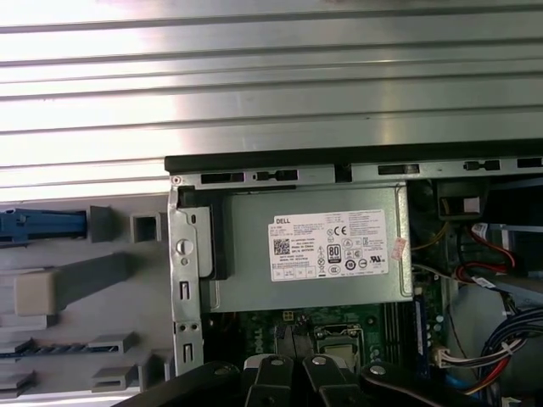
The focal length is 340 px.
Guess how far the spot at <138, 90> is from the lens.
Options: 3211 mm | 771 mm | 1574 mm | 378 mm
378 mm

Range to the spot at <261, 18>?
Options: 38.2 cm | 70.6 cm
38.2 cm

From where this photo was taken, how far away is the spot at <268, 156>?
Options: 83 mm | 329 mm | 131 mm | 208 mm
208 mm

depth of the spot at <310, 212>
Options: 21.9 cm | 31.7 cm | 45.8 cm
21.9 cm

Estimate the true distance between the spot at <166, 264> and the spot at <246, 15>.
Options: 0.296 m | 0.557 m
0.296 m

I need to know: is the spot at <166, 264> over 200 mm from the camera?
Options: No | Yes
Yes

